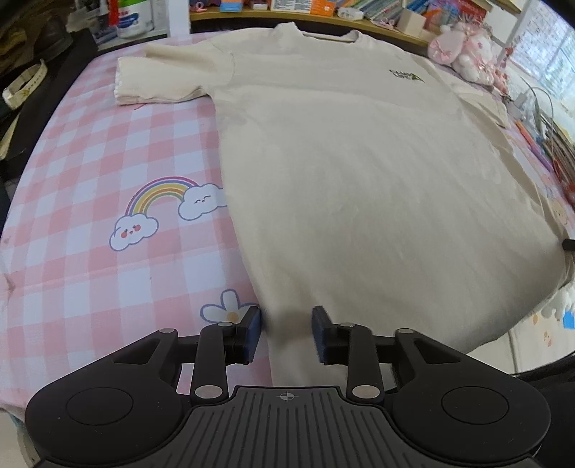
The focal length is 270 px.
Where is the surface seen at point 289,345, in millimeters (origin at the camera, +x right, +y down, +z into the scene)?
(1, 57, 149)

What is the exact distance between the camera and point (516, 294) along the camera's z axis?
0.208m

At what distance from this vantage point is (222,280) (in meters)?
0.176

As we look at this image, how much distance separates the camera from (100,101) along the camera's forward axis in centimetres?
25.5

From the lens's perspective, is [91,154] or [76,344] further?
[91,154]

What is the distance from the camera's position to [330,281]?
18.3 centimetres

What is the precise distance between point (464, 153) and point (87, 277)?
44.4 cm

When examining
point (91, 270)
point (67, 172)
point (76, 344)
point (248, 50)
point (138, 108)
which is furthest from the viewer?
point (248, 50)

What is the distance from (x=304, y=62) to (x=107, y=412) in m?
0.446

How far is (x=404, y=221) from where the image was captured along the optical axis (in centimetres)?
22.0

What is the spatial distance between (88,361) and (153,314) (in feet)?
0.207

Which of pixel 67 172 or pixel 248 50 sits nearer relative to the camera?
pixel 67 172

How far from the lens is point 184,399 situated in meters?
0.057

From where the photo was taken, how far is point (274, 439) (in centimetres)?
4.5

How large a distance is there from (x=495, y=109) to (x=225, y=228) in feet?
2.250

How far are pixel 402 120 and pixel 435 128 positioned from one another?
0.057 m

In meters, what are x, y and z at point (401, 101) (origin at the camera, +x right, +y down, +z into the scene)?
(0.168, -0.217, 0.329)

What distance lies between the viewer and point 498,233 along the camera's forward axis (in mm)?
239

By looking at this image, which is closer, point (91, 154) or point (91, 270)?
point (91, 270)

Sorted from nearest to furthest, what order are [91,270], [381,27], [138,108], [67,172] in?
1. [91,270]
2. [67,172]
3. [138,108]
4. [381,27]

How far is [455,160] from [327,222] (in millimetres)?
220

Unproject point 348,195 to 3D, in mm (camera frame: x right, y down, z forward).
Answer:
(52, -45, 222)

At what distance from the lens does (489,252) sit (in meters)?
0.224
